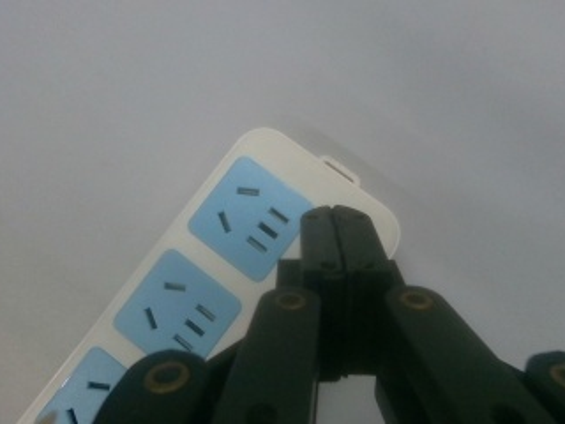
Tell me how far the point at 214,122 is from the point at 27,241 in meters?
0.098

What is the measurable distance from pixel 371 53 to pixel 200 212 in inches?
4.21

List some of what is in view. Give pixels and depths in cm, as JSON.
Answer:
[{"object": "power strip", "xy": [216, 265], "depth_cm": 13.7}]

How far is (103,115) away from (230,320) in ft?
0.371

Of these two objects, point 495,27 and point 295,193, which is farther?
point 495,27

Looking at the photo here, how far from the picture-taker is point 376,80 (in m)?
0.172

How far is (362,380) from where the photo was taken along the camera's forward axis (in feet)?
0.509

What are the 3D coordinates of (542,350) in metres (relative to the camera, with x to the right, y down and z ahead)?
(0.108, 0.057, 0.153)

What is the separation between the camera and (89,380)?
134 mm

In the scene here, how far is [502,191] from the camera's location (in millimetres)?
162

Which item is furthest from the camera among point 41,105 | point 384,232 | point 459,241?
point 41,105

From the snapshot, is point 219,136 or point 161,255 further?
point 219,136

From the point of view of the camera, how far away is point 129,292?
13.8 cm

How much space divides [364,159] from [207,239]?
0.253 ft

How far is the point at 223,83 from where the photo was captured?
0.177 m

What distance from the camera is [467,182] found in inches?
6.46

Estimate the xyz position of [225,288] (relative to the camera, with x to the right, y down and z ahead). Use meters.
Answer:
(-0.020, 0.027, 0.135)

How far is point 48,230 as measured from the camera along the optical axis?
0.567ft
